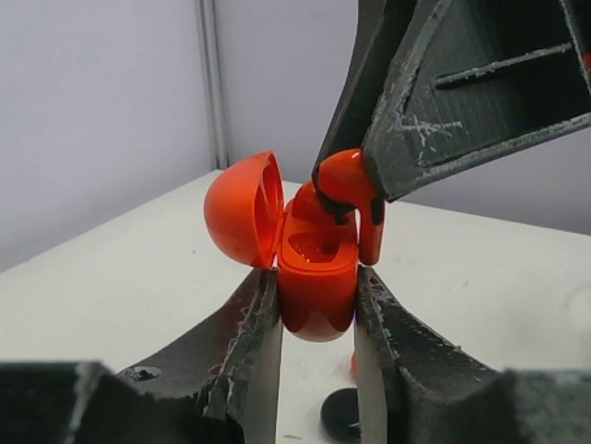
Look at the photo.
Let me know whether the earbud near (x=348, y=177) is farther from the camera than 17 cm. no
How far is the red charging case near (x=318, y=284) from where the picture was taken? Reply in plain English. From where the picture was taken, the red charging case near (x=318, y=284) is about 12.1 cm away.
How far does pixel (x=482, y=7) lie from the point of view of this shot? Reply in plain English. Pixel (x=482, y=7) sits 14.4 cm from the camera.
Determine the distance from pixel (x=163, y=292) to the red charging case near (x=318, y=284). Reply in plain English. Pixel (x=163, y=292) and the red charging case near (x=318, y=284) sit about 51.9 cm from each other.
